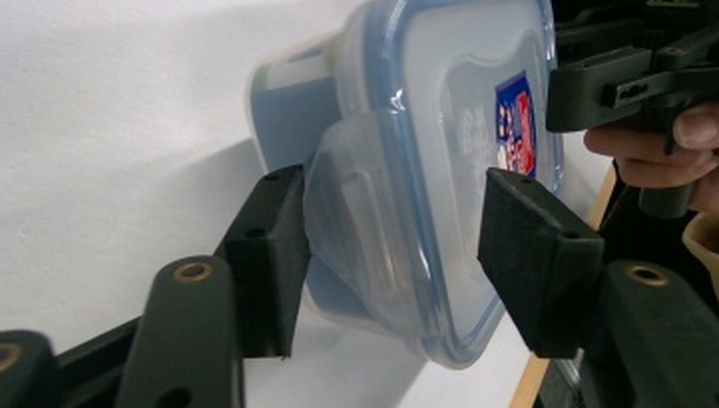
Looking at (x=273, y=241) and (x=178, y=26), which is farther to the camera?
(x=178, y=26)

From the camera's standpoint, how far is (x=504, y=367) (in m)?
0.18

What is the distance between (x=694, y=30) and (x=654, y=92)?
0.200ft

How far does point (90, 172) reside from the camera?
0.355 ft

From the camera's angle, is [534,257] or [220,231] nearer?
[534,257]

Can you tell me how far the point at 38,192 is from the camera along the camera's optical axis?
0.10 meters

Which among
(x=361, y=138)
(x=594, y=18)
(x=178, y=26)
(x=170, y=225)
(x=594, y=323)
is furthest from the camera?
(x=594, y=18)

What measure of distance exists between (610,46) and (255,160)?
0.18 m

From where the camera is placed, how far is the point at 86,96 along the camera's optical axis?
4.51 inches

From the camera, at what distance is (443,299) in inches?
4.11

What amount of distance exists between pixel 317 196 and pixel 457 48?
5.3 cm

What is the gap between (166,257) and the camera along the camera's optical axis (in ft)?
0.37

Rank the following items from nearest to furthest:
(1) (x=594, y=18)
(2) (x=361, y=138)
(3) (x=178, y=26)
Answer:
(2) (x=361, y=138) < (3) (x=178, y=26) < (1) (x=594, y=18)

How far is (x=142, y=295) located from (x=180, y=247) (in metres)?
0.01

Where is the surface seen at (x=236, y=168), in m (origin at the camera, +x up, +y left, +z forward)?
(0.011, 0.038, 0.135)

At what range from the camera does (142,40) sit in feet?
0.43

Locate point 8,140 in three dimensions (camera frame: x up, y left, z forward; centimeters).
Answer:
(1.5, 8.0, 10.0)

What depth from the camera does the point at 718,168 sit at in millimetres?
232

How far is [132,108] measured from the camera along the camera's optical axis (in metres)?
0.12

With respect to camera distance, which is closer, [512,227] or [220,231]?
[512,227]

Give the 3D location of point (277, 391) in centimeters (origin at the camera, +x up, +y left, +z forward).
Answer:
(-5.1, 2.2, 11.7)

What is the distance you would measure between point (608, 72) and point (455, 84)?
0.08 meters
